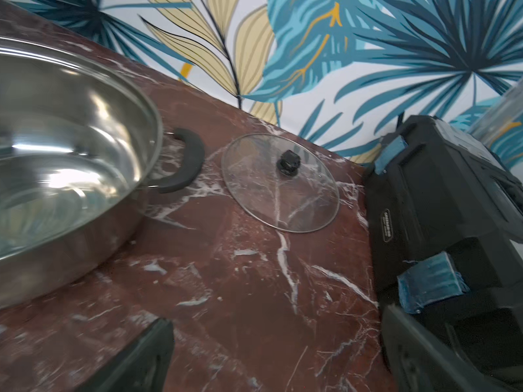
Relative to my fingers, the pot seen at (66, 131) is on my left.
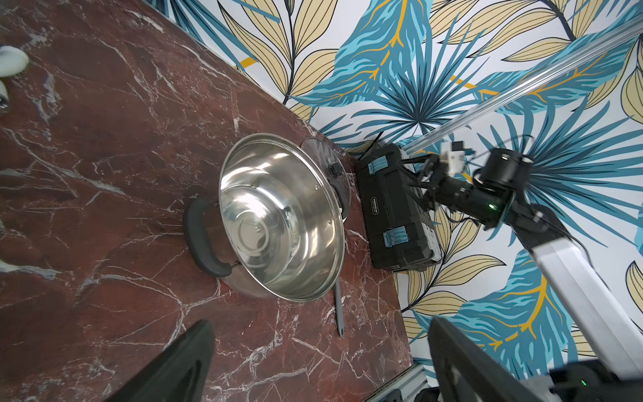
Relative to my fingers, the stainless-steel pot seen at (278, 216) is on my left.
